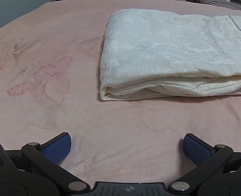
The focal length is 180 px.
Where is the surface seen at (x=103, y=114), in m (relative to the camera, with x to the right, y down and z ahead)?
(-0.017, 0.016, 0.169)

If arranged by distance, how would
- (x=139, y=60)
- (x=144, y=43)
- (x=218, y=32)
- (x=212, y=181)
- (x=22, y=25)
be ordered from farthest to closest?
(x=22, y=25) > (x=218, y=32) > (x=144, y=43) > (x=139, y=60) > (x=212, y=181)

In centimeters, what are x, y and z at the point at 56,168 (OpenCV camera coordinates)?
(-3.0, 3.3, 7.4)

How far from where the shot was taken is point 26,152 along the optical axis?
83 mm

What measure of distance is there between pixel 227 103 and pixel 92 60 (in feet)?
0.597

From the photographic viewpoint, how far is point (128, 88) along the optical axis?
173mm

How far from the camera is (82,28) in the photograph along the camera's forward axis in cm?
34.2

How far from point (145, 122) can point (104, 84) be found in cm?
5.4

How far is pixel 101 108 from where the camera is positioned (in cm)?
17.4

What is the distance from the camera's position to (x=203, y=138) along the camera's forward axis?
0.474ft

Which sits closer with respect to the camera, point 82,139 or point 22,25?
point 82,139

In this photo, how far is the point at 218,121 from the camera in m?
0.158

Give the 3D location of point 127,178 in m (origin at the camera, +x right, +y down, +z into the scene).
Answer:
(0.005, 0.059, 0.120)

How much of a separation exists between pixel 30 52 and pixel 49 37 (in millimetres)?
61

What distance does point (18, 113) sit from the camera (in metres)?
0.168

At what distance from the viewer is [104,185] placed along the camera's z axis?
0.211 ft

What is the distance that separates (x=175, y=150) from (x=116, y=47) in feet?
0.439

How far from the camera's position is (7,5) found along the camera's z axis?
75.4 centimetres

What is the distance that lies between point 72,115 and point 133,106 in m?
0.061

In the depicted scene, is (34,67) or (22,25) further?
(22,25)

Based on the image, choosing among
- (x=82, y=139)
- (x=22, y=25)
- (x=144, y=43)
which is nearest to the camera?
(x=82, y=139)

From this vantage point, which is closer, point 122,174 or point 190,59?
point 122,174

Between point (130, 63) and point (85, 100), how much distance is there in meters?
0.061
